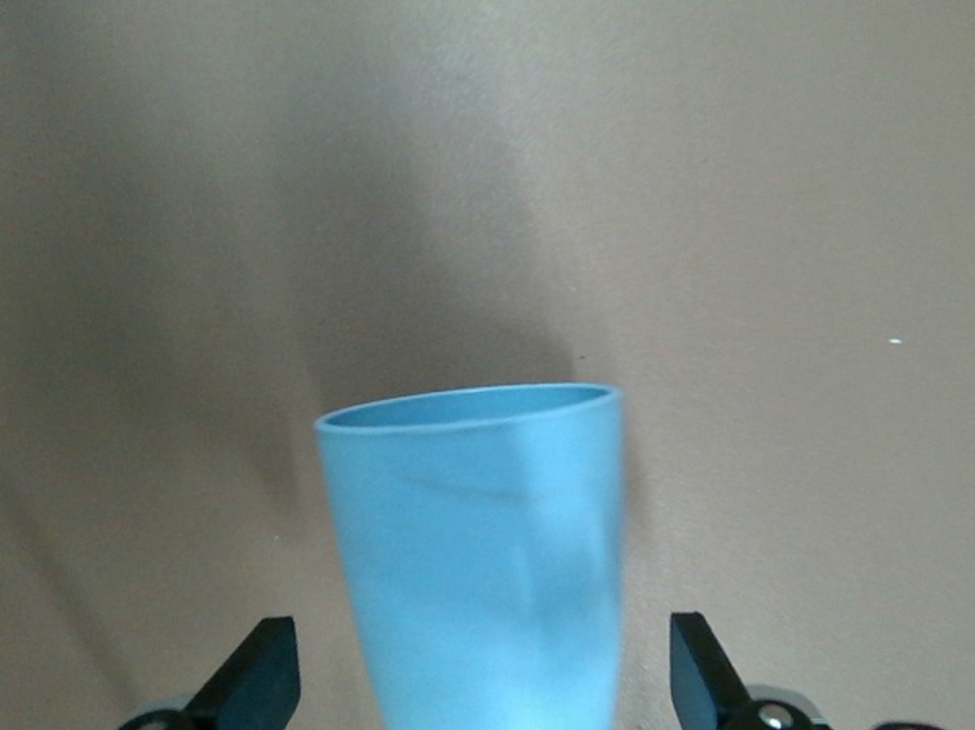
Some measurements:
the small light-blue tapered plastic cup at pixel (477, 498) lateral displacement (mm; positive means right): -1
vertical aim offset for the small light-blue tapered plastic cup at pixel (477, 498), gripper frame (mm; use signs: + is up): +36
